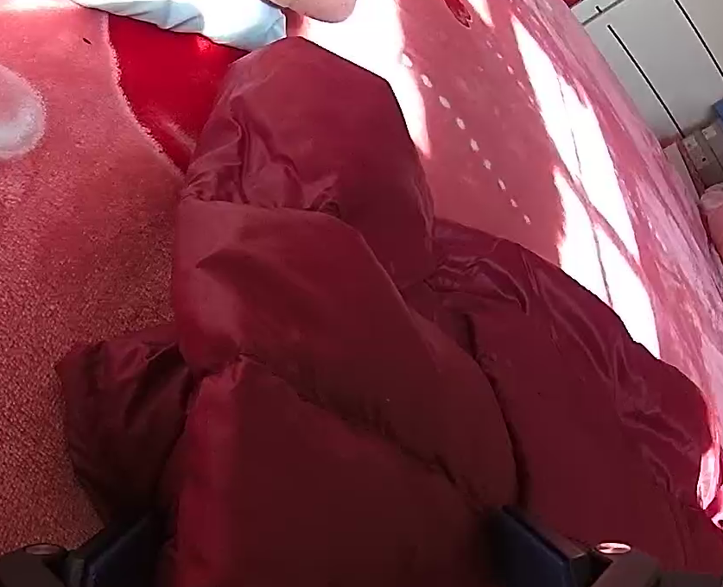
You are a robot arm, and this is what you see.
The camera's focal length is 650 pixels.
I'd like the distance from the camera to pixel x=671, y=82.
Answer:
221.7 centimeters
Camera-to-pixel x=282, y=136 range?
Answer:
15.9 centimeters
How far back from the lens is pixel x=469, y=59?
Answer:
46.2 centimeters
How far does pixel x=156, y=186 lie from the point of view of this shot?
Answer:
18.4 centimeters
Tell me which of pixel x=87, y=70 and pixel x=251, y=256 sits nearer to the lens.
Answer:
pixel x=251, y=256
